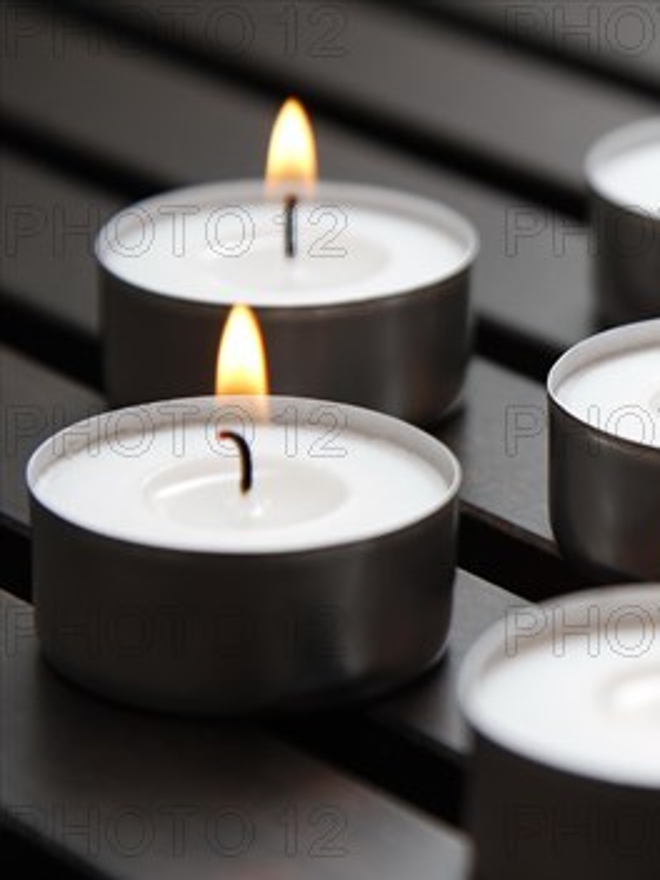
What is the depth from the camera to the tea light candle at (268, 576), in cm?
53.9
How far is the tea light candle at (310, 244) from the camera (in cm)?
60.1
